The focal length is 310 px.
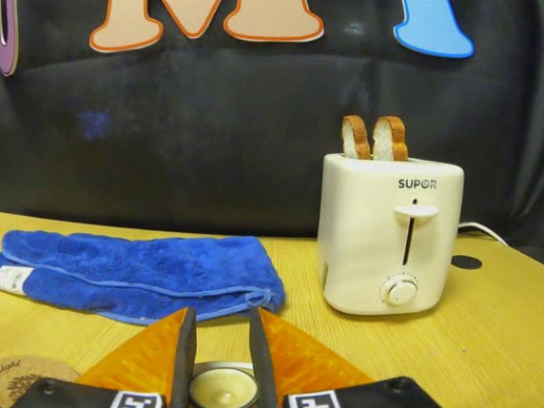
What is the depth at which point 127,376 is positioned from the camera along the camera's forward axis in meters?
0.075

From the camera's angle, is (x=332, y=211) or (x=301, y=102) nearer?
(x=332, y=211)

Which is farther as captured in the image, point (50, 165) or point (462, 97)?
point (50, 165)

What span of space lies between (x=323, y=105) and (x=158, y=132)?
0.260 m

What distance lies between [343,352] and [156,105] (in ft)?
1.443

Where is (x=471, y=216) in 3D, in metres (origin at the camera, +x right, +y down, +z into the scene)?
(0.376, 0.033, 0.483)

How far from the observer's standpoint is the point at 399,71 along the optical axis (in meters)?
0.410

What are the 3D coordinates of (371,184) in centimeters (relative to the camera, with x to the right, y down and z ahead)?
(8.4, -1.7, 24.6)

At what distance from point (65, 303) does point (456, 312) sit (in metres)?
0.408

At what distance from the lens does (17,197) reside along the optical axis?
18.38 inches

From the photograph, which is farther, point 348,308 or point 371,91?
point 371,91

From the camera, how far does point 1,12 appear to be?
0.297 meters

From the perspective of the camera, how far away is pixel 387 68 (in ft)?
1.340

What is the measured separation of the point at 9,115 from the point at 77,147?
0.188 m

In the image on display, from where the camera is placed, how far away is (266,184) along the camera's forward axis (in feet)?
1.564

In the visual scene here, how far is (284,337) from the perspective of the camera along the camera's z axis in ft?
0.367

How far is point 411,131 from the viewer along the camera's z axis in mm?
439

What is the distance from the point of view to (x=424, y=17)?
37.5 cm

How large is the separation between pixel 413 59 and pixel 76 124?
576 mm

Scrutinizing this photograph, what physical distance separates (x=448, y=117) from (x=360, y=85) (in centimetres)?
16.4

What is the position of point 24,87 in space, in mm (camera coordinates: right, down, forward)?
(-453, -241, 384)
